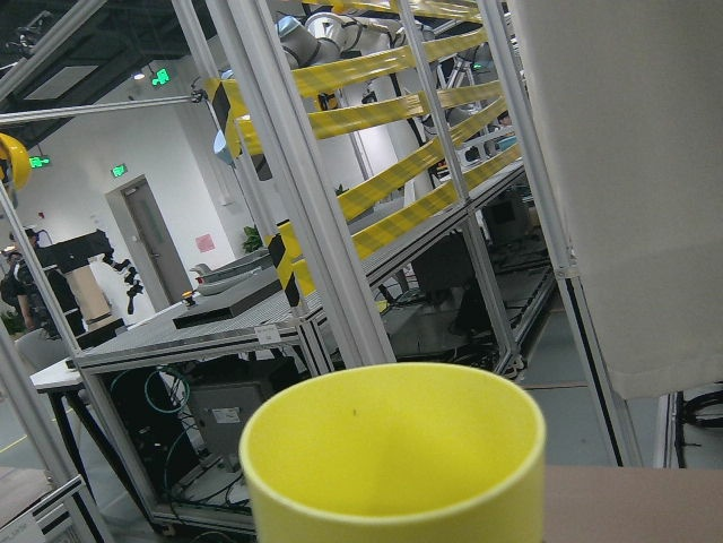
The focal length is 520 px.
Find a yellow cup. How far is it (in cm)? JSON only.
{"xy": [388, 453], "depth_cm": 16.4}
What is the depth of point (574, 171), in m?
0.864
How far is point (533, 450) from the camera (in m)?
0.123
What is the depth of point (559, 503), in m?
0.359
